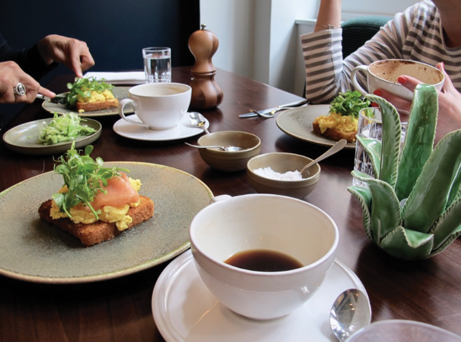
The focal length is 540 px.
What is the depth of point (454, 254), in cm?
53.6
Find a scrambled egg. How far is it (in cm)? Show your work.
Pixel: (104, 214)
Opposite edges: (50, 215), (138, 204)
Size in pixels = sqrt((138 - 50)^2 + (215 - 204)^2) = 89 px
Real size ≈ 9.2 cm
Distance = focal length * real size / size in pixels = 540 * 9.2 / 89 = 55.8 cm
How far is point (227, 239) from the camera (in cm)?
50.1
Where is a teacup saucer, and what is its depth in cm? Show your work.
Pixel: (157, 135)
Opposite edges: (114, 130), (207, 128)
Size in pixels = sqrt((207 - 114)^2 + (130 - 128)^2) = 93 px
Real size ≈ 14.4 cm
Distance = focal length * real size / size in pixels = 540 * 14.4 / 93 = 83.6 cm
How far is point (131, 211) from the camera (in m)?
0.56
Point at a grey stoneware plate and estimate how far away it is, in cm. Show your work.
Pixel: (99, 113)
Opposite edges: (43, 108), (131, 103)
Size in pixels = sqrt((131 - 43)^2 + (108 - 103)^2) = 88 px
Real size ≈ 15.4 cm
Distance = focal length * real size / size in pixels = 540 * 15.4 / 88 = 94.5 cm
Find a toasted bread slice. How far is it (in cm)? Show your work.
Pixel: (98, 226)
Opposite edges: (42, 220), (152, 215)
Size in pixels = sqrt((152 - 42)^2 + (220 - 215)^2) = 110 px
Real size ≈ 11.2 cm
Distance = focal length * real size / size in pixels = 540 * 11.2 / 110 = 55.0 cm
